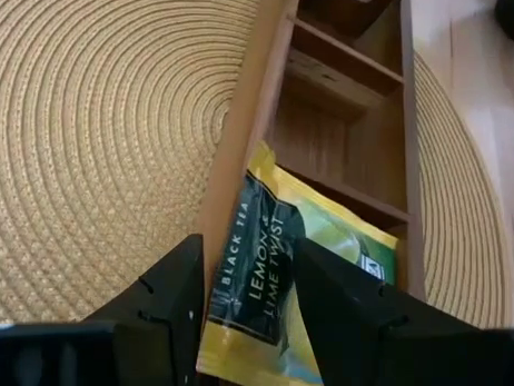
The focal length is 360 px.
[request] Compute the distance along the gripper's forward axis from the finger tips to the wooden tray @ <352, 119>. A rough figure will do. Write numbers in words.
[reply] eleven centimetres
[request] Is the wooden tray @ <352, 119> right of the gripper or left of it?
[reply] right
